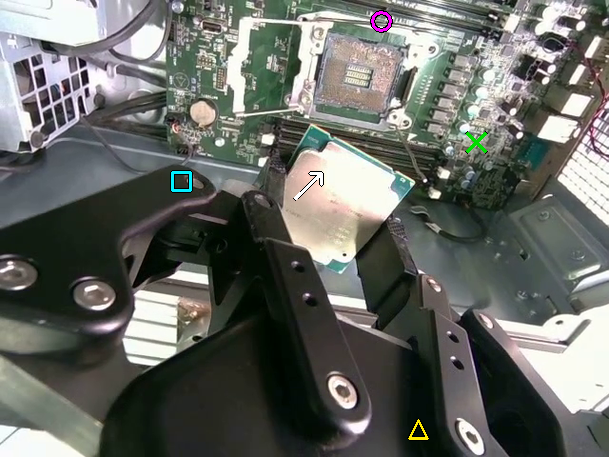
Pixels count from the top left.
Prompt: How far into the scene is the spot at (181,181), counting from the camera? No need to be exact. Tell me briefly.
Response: Looks like 10 cm.

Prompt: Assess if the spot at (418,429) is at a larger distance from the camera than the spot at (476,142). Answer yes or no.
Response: No

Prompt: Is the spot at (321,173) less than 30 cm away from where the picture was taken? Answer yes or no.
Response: Yes

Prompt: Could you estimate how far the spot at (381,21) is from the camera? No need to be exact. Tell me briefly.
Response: Depth: 26 cm.

